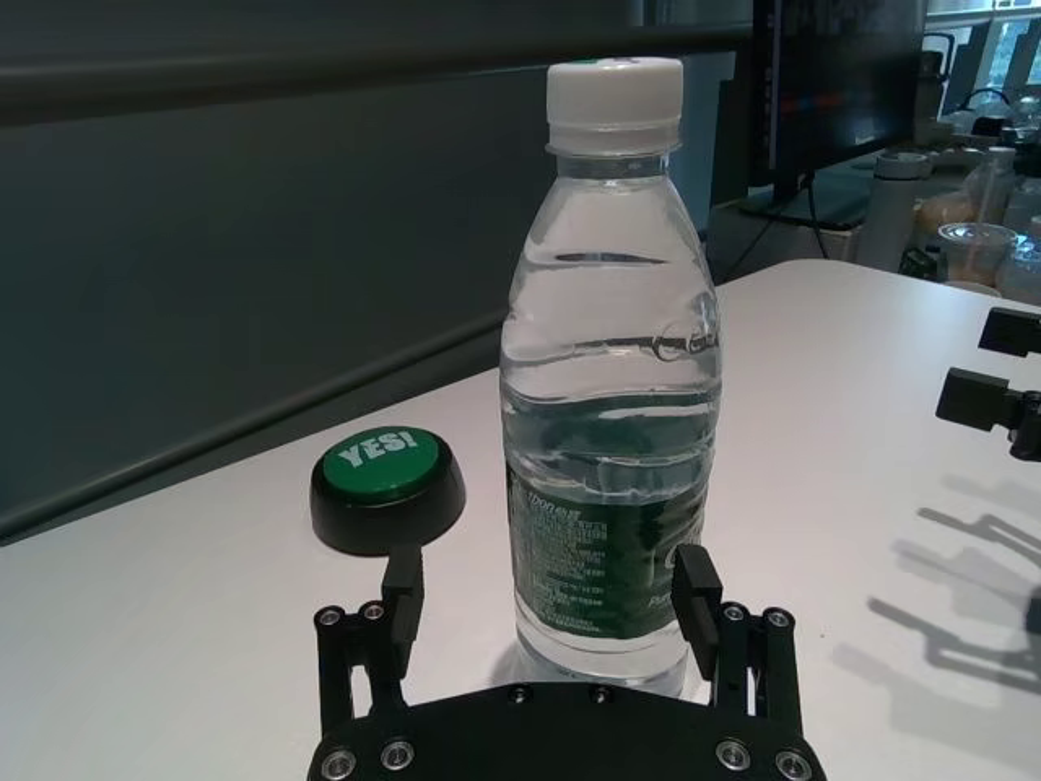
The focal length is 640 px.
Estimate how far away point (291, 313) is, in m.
0.695
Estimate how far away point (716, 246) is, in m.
1.127
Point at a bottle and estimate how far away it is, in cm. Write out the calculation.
Pixel: (612, 324)
Edges: (501, 376), (719, 376)
Apparent size = 719 - 501 = 218 px
Real size ~ 5.9 cm
Distance = focal length * real size / apparent size = 640 * 5.9 / 218 = 17.3 cm
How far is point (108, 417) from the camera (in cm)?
61.0
